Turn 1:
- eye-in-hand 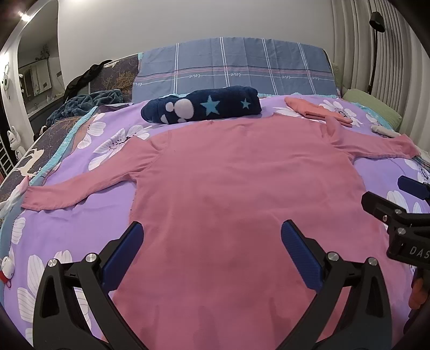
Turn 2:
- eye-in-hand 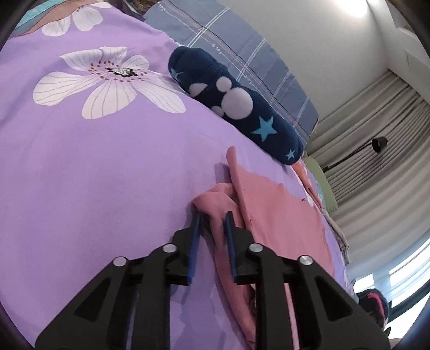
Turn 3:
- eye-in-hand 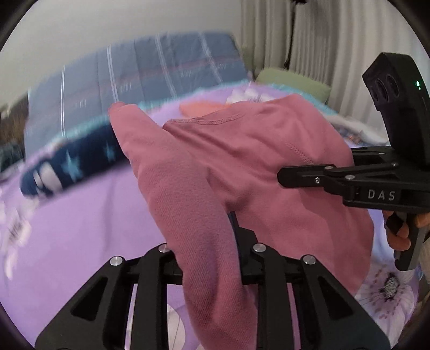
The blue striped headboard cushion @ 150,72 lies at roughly 738 millimeters from the camera.
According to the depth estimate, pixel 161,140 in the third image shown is 99 millimeters from the camera.
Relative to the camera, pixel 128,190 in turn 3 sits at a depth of 231 millimeters.
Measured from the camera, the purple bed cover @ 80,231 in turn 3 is 170 millimeters away.
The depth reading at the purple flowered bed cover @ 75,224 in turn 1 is 205 millimeters.
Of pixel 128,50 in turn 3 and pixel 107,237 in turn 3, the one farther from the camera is pixel 128,50 in turn 3.
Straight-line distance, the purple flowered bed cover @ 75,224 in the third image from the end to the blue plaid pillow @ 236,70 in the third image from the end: 1070 millimeters.
